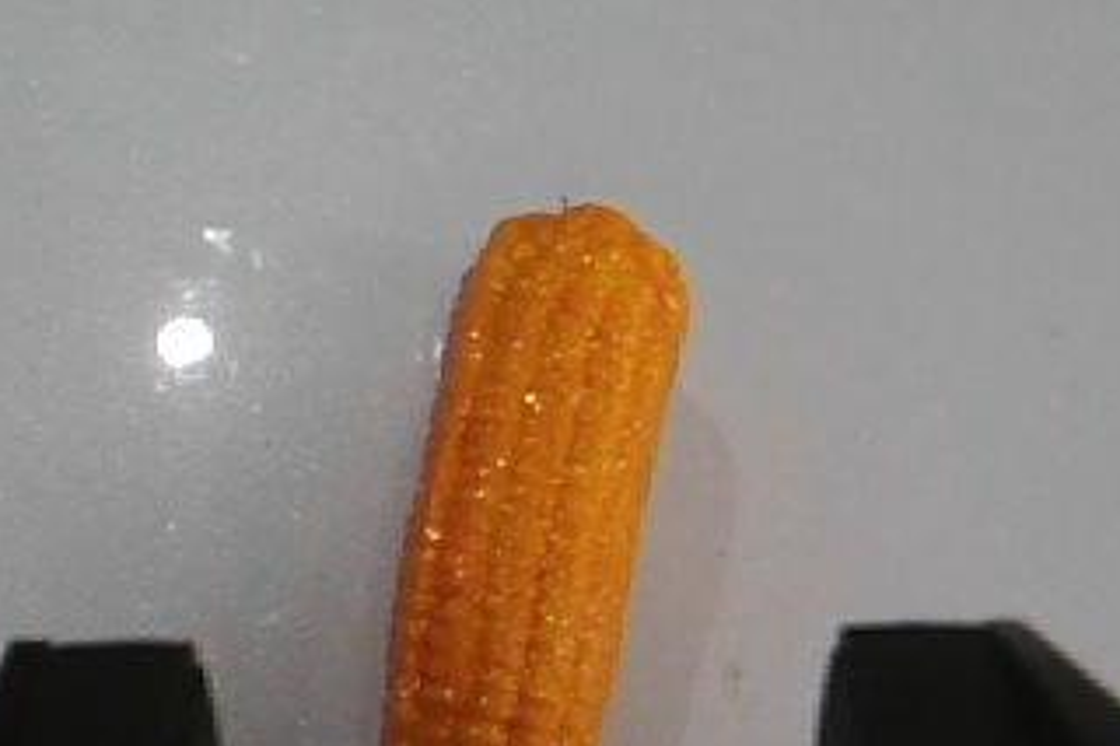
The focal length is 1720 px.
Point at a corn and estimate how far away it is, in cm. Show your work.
Position in the image: (572, 313)
Opposite edges: (406, 542), (629, 587)
Size in pixels = sqrt((629 - 406)^2 + (587 - 542)^2) = 227 px
Actual size: about 4.1 cm
Depth = focal length * actual size / size in pixels = 1720 * 4.1 / 227 = 31.1 cm
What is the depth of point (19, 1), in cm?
42.8
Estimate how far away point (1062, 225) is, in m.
0.381
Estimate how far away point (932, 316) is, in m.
0.370
